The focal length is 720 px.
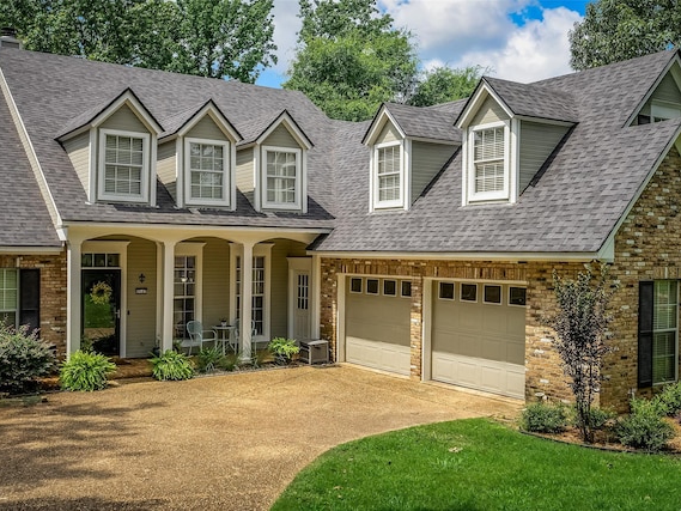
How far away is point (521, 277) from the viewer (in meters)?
13.3

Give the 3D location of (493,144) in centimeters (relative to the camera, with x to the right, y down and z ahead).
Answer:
(319, -231, 1498)

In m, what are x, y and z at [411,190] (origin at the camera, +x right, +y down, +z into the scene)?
(1.67, -1.53, 17.03)

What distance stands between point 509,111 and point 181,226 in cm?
752

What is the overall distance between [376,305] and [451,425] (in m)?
6.14

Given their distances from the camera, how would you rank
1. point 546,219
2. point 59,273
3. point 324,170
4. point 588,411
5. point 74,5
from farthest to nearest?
point 74,5 → point 324,170 → point 59,273 → point 546,219 → point 588,411

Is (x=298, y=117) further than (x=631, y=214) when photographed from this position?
Yes

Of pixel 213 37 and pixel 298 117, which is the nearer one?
pixel 298 117

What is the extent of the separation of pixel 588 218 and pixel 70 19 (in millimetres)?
25646

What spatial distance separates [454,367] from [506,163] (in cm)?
442

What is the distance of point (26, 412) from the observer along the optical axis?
12.4 m

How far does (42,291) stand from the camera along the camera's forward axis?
1550 cm

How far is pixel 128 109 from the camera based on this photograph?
52.2ft

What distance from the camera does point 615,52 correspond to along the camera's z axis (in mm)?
28178

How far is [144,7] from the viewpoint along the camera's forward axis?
32544mm

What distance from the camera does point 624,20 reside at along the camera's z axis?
1106 inches

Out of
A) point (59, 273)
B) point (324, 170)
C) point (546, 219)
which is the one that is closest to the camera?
point (546, 219)

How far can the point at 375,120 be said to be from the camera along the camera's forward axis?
1749 centimetres

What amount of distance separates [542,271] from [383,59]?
30.4 meters

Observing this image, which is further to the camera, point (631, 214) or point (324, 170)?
point (324, 170)

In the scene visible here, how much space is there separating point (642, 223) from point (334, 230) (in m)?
8.05

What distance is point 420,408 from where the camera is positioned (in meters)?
13.2

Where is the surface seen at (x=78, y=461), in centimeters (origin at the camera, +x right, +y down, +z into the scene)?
(-345, 271, 943)
